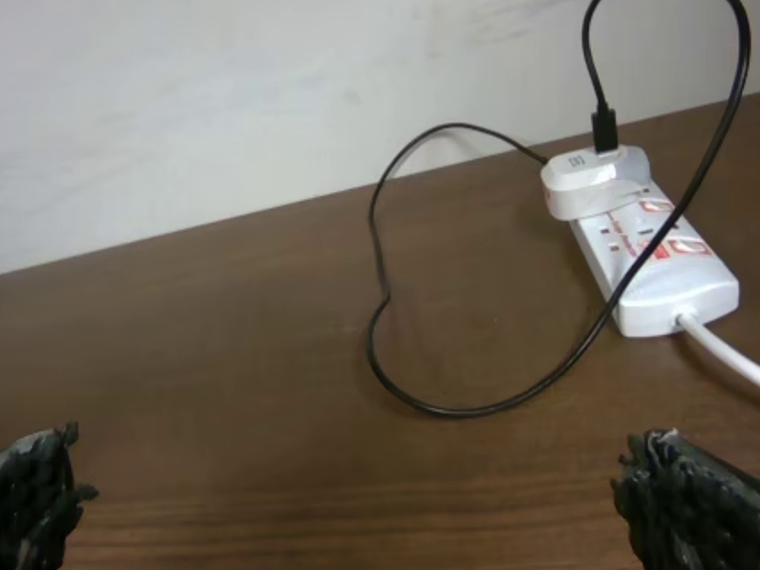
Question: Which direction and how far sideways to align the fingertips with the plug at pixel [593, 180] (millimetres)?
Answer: Right by 159 mm.

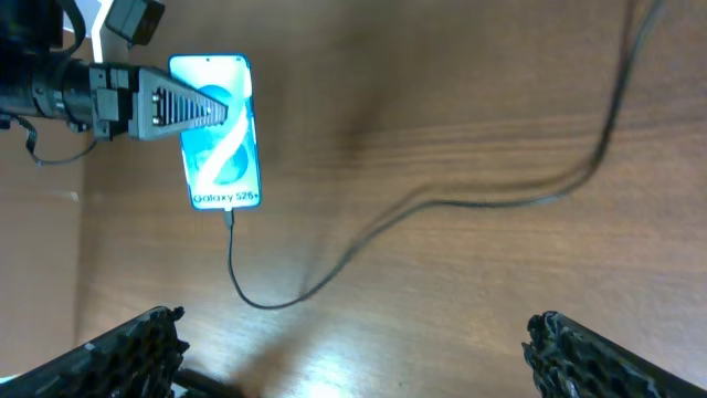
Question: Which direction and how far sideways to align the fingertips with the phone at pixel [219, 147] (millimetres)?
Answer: Left by 138 mm.

